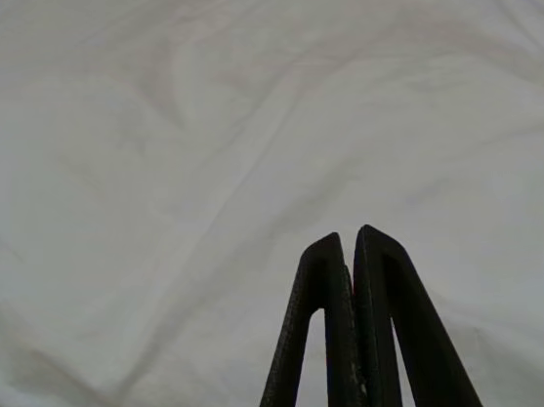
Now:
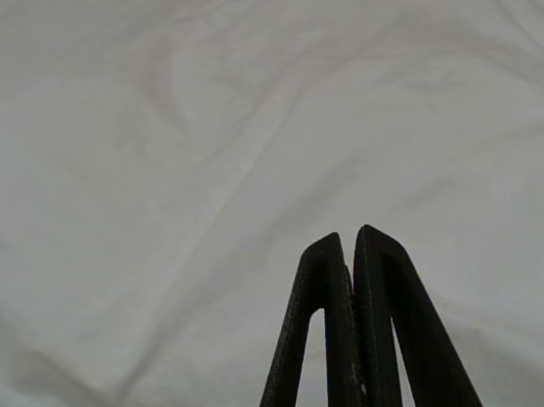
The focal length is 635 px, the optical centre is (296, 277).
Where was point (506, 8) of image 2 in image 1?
[507, 7]
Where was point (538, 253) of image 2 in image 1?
[540, 252]
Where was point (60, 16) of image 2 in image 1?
[60, 15]
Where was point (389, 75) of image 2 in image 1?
[390, 74]
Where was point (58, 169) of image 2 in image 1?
[58, 168]
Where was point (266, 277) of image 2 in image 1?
[267, 276]
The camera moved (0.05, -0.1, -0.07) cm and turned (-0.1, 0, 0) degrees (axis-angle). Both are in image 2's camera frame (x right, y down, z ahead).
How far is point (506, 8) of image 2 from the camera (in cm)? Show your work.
Match in image 1: (507, 7)
Lens distortion: small
Without the rotation = (507, 7) rotated by (0.1, 0, 0) degrees = (507, 6)
Shift in y = 6 - 8 = -2 px, too small to triangulate
Depth ≈ 52.1 cm
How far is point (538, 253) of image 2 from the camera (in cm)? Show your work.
Match in image 1: (540, 252)
Lens distortion: small
Without the rotation = (540, 252) rotated by (0.1, 0, 0) degrees = (540, 251)
Shift in x = 540 - 538 = 2 px, too small to triangulate
Depth ≈ 36.9 cm
